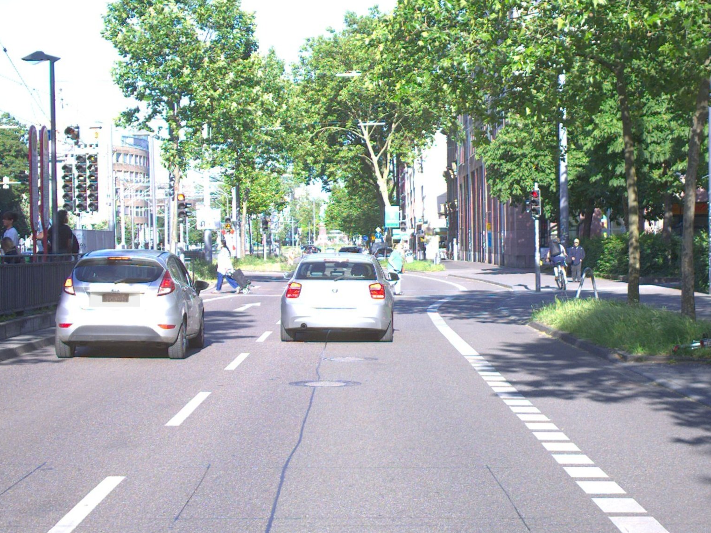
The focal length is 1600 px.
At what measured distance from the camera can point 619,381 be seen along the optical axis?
1865cm

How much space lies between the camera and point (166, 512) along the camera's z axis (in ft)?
30.9

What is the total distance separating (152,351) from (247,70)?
35575 millimetres

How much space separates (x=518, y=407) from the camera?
51.3 feet

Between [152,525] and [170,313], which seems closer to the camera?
[152,525]

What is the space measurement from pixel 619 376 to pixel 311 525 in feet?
36.1

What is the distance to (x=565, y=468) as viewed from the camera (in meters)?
11.3

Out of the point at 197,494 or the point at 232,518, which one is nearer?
the point at 232,518

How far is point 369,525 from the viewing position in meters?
8.94

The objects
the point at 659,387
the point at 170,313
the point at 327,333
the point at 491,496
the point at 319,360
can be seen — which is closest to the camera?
the point at 491,496

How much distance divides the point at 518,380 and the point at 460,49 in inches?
430

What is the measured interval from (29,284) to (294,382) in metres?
7.50

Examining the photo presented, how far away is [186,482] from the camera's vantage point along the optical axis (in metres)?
10.6

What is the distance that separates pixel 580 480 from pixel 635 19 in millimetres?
16916

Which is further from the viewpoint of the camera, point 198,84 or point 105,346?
point 198,84

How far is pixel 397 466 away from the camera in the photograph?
11.4 metres

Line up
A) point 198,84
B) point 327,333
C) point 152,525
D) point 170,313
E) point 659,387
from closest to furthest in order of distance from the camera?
1. point 152,525
2. point 659,387
3. point 170,313
4. point 327,333
5. point 198,84

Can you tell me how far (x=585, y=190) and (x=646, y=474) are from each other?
2442 inches

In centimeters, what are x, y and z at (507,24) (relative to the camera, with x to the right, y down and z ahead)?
(232, -368, 2445)

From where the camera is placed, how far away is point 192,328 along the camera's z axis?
67.5 ft

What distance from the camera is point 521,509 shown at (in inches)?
374

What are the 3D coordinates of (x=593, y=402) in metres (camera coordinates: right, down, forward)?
(2.41, 1.37, 16.19)

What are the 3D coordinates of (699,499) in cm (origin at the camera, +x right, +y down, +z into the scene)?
(214, 144, 993)
